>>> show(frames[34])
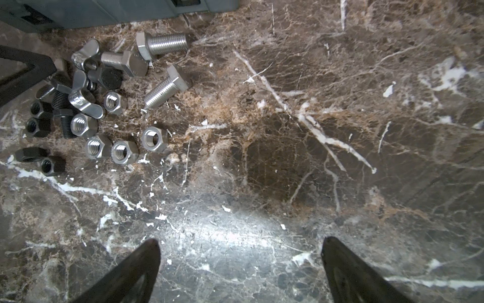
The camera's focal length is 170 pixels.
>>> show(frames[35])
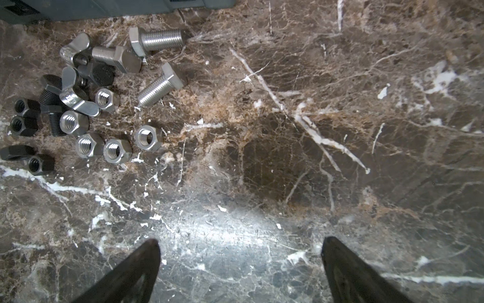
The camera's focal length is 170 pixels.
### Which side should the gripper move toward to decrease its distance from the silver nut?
Left.

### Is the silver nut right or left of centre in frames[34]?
Left.

